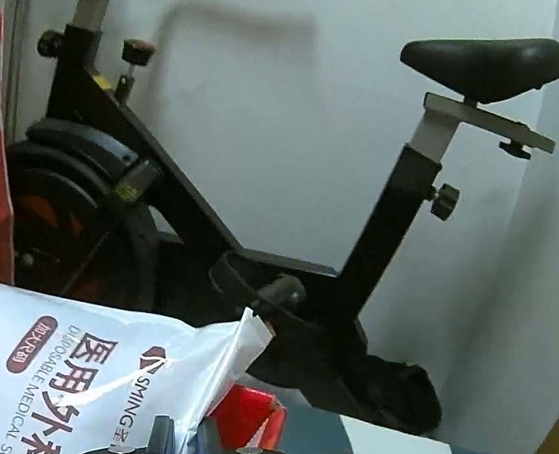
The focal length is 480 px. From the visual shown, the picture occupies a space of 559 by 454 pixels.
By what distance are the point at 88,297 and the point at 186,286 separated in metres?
0.206

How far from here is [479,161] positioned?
927 mm

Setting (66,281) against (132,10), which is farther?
(132,10)

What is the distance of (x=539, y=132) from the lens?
84.1cm

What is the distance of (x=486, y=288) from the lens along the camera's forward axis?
39.11 inches

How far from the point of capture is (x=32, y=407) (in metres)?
0.135

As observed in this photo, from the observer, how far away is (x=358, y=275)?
2.471ft

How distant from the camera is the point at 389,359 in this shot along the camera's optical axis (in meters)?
1.110

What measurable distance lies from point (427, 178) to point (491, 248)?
393 millimetres

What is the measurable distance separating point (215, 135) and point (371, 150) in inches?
12.95

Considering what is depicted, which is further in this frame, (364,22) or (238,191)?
(238,191)

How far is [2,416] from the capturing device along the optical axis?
5.20 inches

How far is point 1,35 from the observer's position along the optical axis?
62.9cm

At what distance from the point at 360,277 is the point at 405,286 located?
0.332 m

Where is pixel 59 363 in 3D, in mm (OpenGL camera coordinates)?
(-73, -45, -146)

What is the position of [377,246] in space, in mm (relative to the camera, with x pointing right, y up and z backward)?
(151, -27, -731)

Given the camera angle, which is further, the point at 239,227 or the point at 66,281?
the point at 239,227
